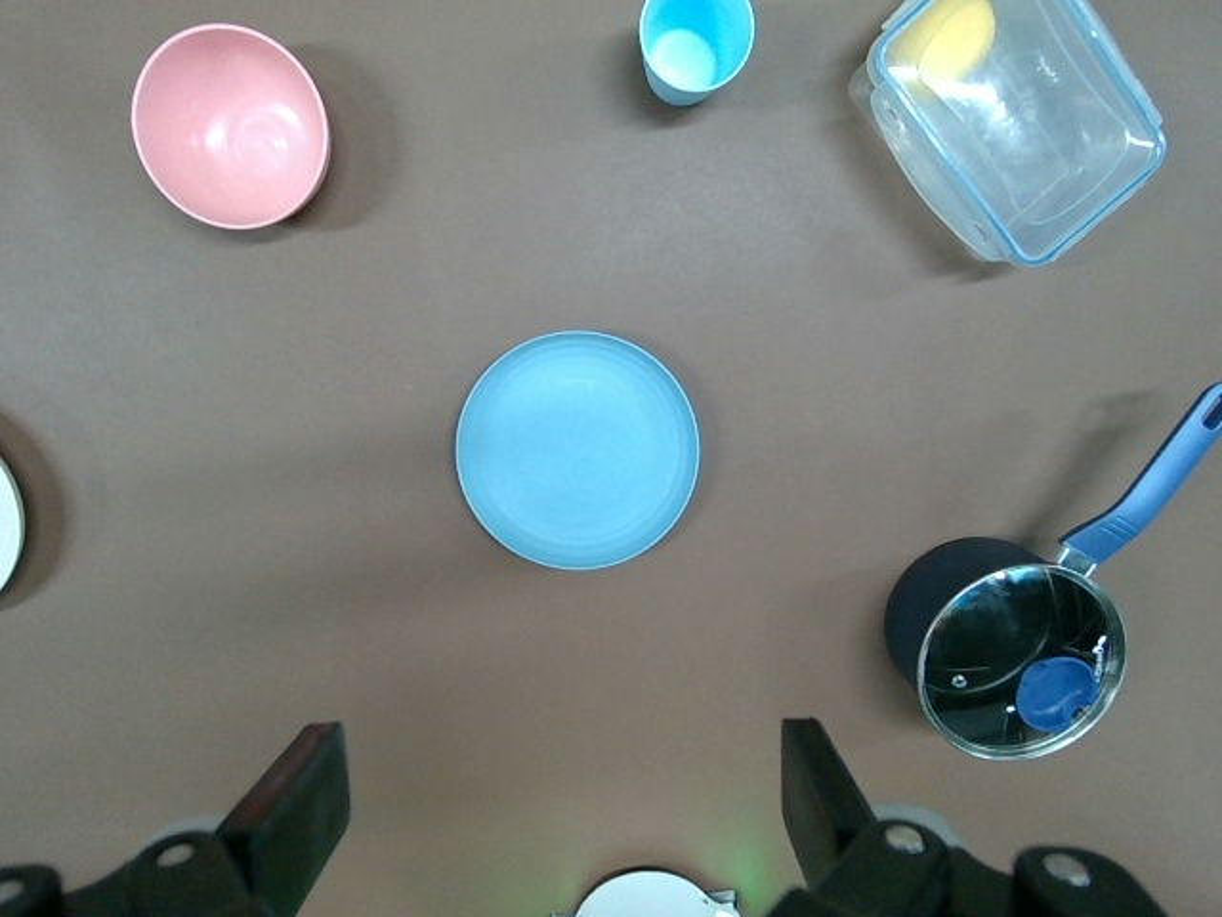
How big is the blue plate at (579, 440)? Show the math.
Actual size ≈ 19.9 cm
Edges: (457, 449), (697, 449)
Size in pixels = 697 − 457 = 240 px
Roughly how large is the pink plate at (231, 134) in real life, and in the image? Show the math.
Actual size ≈ 13.9 cm
Edges: (164, 193), (296, 61)
Size in pixels = √((296 − 164)² + (193 − 61)²) = 187 px
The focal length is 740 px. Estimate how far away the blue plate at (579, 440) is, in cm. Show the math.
Distance from the camera = focal length × actual size ÷ size in pixels = 740 × 19.9 ÷ 240 = 61.4 cm
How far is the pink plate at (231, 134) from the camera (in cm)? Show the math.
Distance from the camera = focal length × actual size ÷ size in pixels = 740 × 13.9 ÷ 187 = 55.0 cm
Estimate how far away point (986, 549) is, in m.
0.62
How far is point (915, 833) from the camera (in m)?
0.10
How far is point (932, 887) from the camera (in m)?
0.10
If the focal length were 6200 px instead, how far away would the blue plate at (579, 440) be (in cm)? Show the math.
Distance from the camera = focal length × actual size ÷ size in pixels = 6200 × 19.9 ÷ 240 = 514.1 cm
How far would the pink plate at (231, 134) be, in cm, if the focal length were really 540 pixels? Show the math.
Distance from the camera = focal length × actual size ÷ size in pixels = 540 × 13.9 ÷ 187 = 40.1 cm
